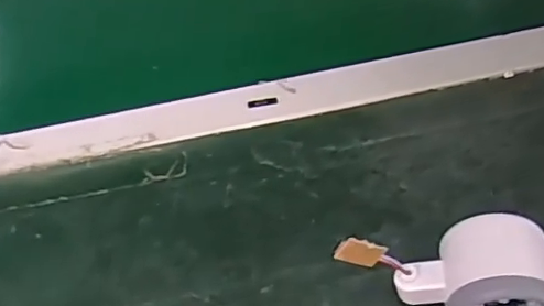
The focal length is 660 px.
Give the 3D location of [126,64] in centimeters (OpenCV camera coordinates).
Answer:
(-14.1, -8.5, 62.9)

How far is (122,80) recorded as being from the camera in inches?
24.60

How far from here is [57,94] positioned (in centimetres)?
60.9

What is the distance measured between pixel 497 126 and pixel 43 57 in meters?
0.407

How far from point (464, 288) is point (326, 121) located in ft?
0.579

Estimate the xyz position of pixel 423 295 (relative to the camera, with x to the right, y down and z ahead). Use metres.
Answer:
(0.086, 0.082, 0.381)

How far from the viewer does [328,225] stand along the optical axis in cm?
43.9

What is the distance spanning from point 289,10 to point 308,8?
1.9 cm

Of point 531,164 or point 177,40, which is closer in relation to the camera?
point 531,164

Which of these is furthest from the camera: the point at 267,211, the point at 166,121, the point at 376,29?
the point at 376,29

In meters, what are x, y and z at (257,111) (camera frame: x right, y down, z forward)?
(-0.011, -0.032, 0.503)

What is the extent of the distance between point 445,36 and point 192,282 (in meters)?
0.312

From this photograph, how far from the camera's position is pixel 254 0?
639mm

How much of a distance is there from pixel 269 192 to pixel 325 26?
0.220 metres

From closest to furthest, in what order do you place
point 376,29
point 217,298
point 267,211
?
point 217,298
point 267,211
point 376,29

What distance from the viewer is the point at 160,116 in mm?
498

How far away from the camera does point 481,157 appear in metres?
0.472

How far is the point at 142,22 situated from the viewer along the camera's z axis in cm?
64.3

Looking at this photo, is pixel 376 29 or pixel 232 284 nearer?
pixel 232 284

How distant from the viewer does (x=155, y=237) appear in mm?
432

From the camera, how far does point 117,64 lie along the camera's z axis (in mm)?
628

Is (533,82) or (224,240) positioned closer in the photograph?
(224,240)

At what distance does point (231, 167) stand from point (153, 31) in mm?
231
